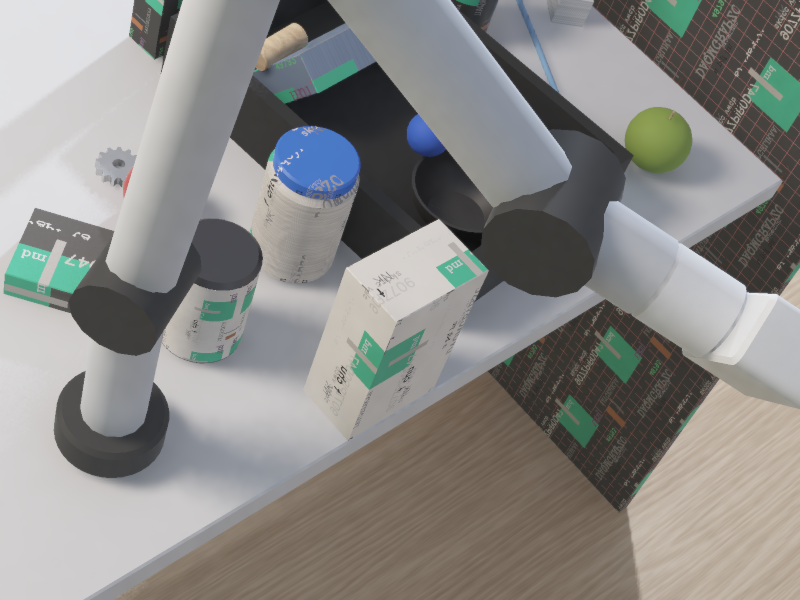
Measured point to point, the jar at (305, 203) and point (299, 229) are 0.03 metres apart.
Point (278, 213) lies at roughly 1.28 metres from the camera.
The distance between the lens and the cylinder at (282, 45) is 1.44 metres.
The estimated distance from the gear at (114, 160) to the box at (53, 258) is 0.15 metres.
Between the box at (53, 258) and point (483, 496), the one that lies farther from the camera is point (483, 496).
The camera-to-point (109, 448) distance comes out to 1.16 metres.
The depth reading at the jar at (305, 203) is 1.26 metres.
